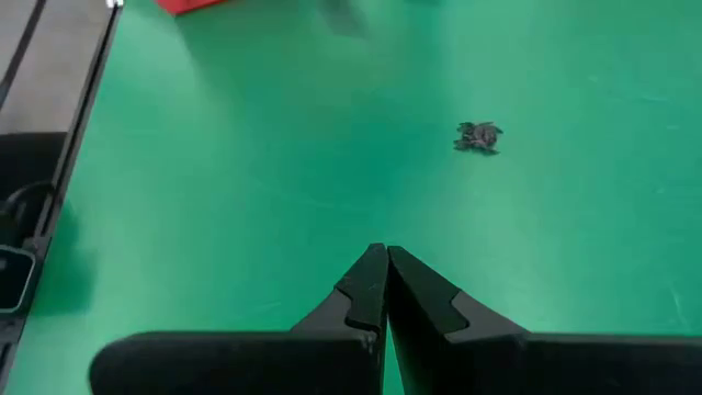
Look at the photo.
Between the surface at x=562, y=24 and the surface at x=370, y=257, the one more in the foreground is the surface at x=370, y=257.
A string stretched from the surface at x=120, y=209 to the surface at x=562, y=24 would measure 15 in.
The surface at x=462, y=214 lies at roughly 9 in from the camera.
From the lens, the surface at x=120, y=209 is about 11 in away.
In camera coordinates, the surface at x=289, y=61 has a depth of 12 in.
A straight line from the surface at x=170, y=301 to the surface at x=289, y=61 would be 8 in long.
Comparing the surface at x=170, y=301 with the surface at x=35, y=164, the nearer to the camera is the surface at x=170, y=301.
